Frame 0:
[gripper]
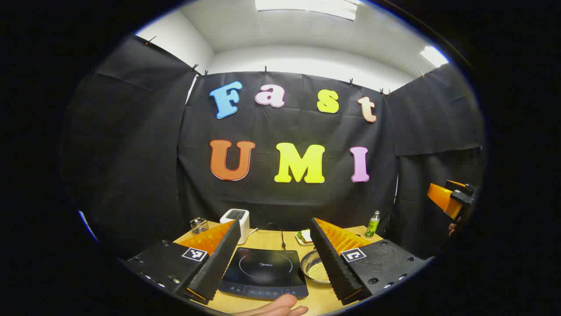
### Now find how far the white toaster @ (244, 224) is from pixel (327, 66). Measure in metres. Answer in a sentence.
Pixel (327, 66) and the white toaster @ (244, 224) sit about 1.970 m from each other.

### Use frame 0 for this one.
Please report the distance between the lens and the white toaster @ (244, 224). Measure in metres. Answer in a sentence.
In camera coordinates, the white toaster @ (244, 224) has a depth of 0.601 m.

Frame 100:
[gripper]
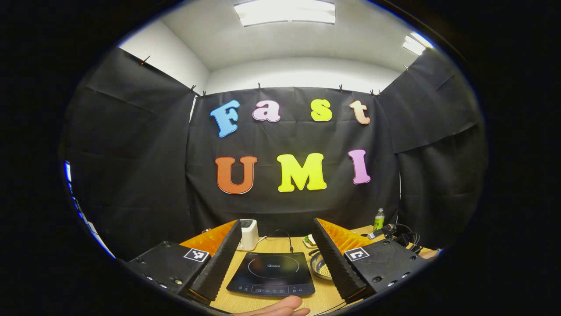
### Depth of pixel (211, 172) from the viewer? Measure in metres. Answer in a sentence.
The depth at pixel (211, 172) is 0.936 m.

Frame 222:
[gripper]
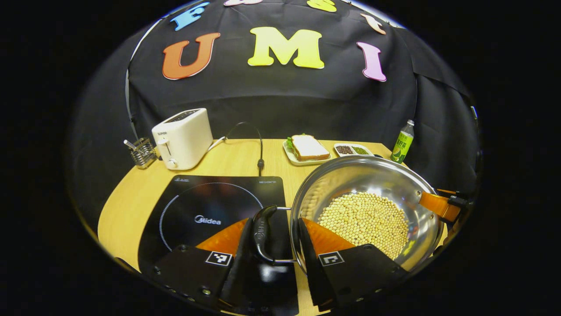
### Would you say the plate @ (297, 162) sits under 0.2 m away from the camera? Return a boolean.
False

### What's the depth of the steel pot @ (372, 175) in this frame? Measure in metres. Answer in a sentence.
The distance between the lens and the steel pot @ (372, 175) is 0.223 m.

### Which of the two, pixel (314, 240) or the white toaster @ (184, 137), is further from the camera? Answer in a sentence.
In terms of distance to the camera, between pixel (314, 240) and the white toaster @ (184, 137) the larger belongs to the white toaster @ (184, 137).

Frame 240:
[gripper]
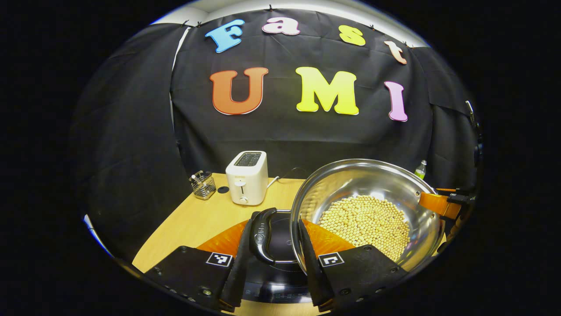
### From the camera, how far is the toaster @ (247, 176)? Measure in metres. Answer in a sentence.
The toaster @ (247, 176) is at a depth of 0.416 m.

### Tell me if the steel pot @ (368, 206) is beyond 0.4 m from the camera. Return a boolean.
False

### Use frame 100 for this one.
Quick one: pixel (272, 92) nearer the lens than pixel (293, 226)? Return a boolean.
False

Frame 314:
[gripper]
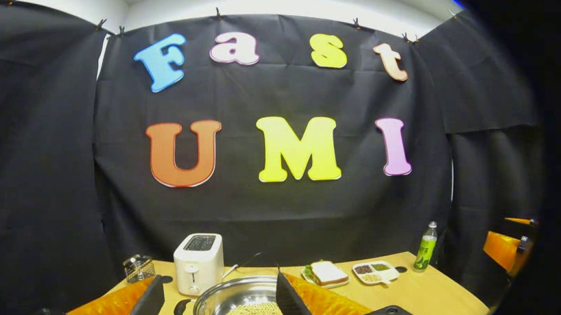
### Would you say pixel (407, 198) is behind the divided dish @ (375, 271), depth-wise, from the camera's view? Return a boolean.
True

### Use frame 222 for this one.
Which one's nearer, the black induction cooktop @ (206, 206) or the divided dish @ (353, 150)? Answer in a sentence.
Between the black induction cooktop @ (206, 206) and the divided dish @ (353, 150), the one closer to the camera is the black induction cooktop.

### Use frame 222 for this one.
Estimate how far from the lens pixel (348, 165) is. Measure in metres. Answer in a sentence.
From where the picture was taken, pixel (348, 165) is about 0.217 m away.

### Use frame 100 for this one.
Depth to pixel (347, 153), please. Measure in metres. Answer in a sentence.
The range from the camera to pixel (347, 153) is 0.975 m.

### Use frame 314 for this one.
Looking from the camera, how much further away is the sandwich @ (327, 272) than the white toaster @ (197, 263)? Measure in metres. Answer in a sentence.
Seen from the camera, the sandwich @ (327, 272) lies further off than the white toaster @ (197, 263) by about 0.146 m.

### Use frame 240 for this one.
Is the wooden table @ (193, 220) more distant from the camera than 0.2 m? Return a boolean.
True

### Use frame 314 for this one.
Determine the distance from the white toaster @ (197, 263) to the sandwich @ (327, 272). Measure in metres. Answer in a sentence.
Taking depth into account, the white toaster @ (197, 263) and the sandwich @ (327, 272) are 0.413 m apart.

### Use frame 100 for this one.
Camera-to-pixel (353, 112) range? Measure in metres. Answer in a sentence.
Looking through the camera, pixel (353, 112) is about 1.078 m away.

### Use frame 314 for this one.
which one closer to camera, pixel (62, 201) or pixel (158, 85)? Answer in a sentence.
Depth-wise, of pixel (62, 201) and pixel (158, 85), the nearer is pixel (62, 201).

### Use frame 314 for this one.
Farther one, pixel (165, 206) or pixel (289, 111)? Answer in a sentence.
Between pixel (289, 111) and pixel (165, 206), the one that lies farther from the camera is pixel (289, 111).

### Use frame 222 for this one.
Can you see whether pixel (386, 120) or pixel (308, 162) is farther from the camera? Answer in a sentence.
As for pixel (386, 120) and pixel (308, 162), the farther away is pixel (386, 120).

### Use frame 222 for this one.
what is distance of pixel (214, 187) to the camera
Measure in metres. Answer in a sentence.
Relative to the camera, pixel (214, 187) sits at a depth of 0.263 m.

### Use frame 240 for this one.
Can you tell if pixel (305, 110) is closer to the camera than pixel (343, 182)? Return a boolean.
False

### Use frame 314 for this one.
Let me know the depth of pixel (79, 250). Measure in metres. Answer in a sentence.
In camera coordinates, pixel (79, 250) has a depth of 0.475 m.

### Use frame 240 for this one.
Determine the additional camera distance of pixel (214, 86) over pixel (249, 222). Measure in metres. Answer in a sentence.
Measured from the camera, pixel (214, 86) sits behind pixel (249, 222) by 0.463 m.

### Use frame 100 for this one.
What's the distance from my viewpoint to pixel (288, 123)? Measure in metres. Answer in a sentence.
Pixel (288, 123) lies at roughly 1.060 m from the camera.

